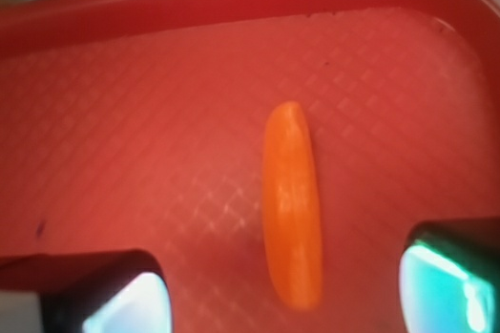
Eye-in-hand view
Does the narrow elongated strip stretch wider than 3 cm?
[1] Yes
[2] No
-> [2] No
Quick question, how long is the narrow elongated strip?
[1] 1.4 cm
[2] 3.1 cm
[3] 6.8 cm
[4] 0.6 cm
-> [3] 6.8 cm
